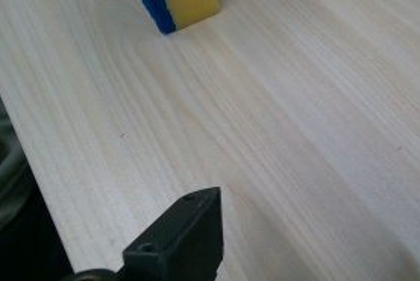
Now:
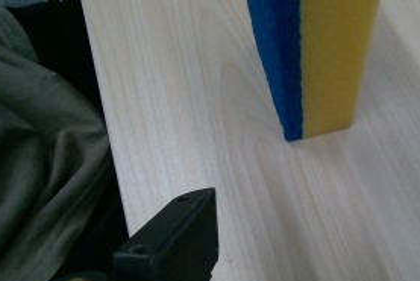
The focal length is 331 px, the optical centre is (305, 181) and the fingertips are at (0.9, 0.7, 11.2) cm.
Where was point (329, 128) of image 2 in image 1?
[201, 16]
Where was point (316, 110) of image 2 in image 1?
out of view
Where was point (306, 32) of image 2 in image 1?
out of view
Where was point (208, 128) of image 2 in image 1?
[88, 42]
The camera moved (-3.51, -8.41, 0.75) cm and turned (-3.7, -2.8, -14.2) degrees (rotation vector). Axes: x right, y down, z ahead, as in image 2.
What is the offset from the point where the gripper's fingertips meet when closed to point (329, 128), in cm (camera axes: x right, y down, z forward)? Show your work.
Match in image 1: (201, 16)
Lens distortion: small
With the camera's turn undone = (201, 16) rotated by (3.7, 2.8, 14.2) degrees = (262, -29)
Shift in y = -29 − 128 = -157 px
Pixels from centre = -29 − 181 = -210 px
Depth = (focal length × move down − pixels from centre × move ahead) ÷ shift = (331 × (-8.41) − (-210) × 0.75) ÷ (-157) = (-2783.71 − (-157.5)) ÷ (-157) = -2626.21 ÷ (-157) = 16.7 cm
Right of the camera = (x − centre x) × depth ÷ focal length = (329 − 305) × 16.7 ÷ 331 = 1.2 cm
Down from the camera = (y − centre y) × depth ÷ focal length = (128 − 181) × 16.7 ÷ 331 = -2.7 cm
Offset = (right, down, depth) − fingertips = (1.2, -2.7, 16.7) − (0.9, 0.7, 11.2) = (0.3, -3.4, 5.5) cm
Between the fingers? no
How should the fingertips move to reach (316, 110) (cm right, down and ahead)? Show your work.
Match in image 1: out of view, so can't triangulate
Depth by eye ≈ 14.3 cm
Right of the camera = (x − centre x) × depth ÷ focal length = (316 − 305) × 14.3 ÷ 331 = 0.5 cm
Down from the camera = (y − centre y) × depth ÷ focal length = (110 − 181) × 14.3 ÷ 331 = -3.1 cm
Offset = (right, down, depth) − fingertips = (0.5, -3.1, 14.3) − (0.9, 0.7, 11.2) = (-0.4, -3.8, 3.1) cm
Between the fingers? no
